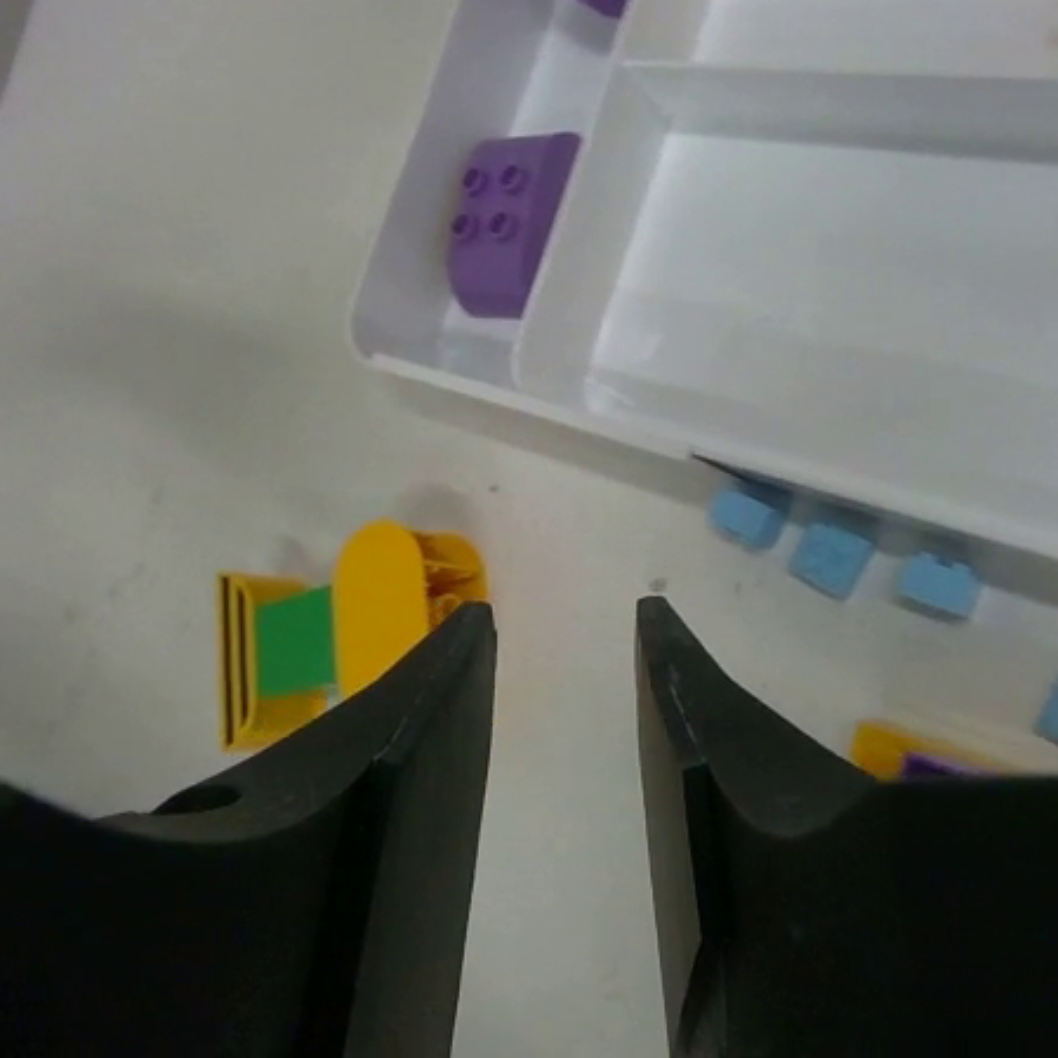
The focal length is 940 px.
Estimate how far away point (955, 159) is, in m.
0.242
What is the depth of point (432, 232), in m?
0.311
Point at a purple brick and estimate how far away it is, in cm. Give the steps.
Location: (514, 180)
Endpoints: (471, 311), (529, 137)
Span in the image = √((529 − 471)² + (311 − 137)²) = 183 px
True span ≈ 5.9 cm
Distance from the camera = focal length × true span ÷ span in the image = 940 × 5.9 ÷ 183 = 30.3 cm
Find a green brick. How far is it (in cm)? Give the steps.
Location: (295, 627)
Endpoints: (291, 599), (298, 691)
Span in the image = √((298 − 291)² + (691 − 599)²) = 92 px
True span ≈ 3.0 cm
Distance from the camera = focal length × true span ÷ span in the image = 940 × 3.0 ÷ 92 = 30.7 cm
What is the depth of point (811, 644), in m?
0.245
